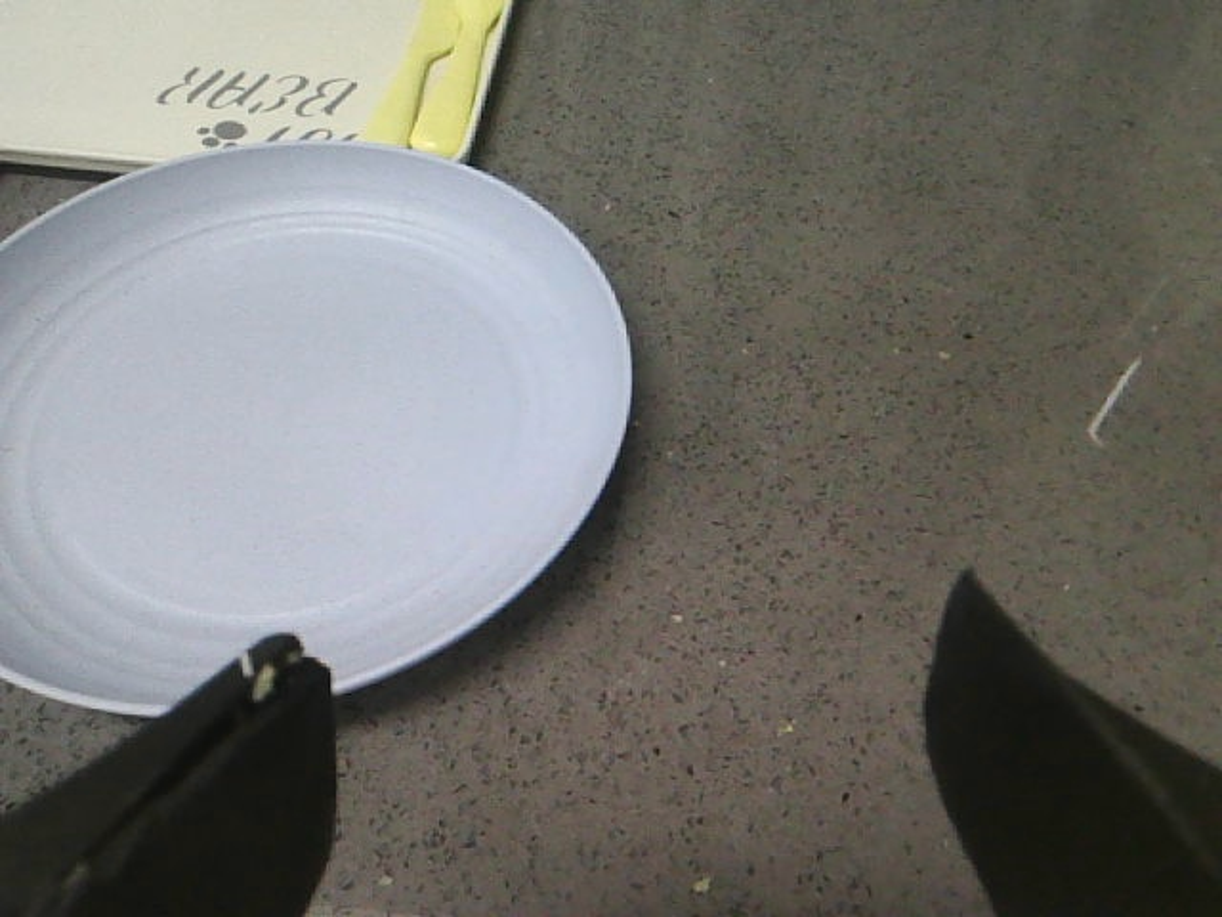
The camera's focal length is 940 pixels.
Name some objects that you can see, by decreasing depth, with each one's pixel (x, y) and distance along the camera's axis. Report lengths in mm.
1. yellow plastic utensil: [390, 100]; 423 mm
2. yellow plastic utensil: [442, 125]; 407 mm

